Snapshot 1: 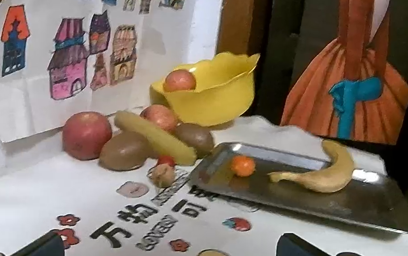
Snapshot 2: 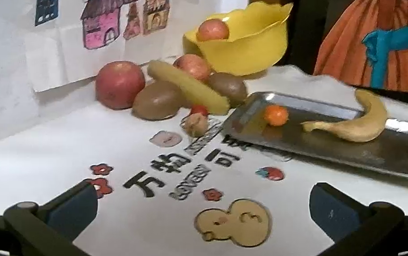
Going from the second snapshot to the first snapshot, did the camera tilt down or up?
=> up
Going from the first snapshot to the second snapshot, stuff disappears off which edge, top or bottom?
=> top
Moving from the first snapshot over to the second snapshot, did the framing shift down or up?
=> down
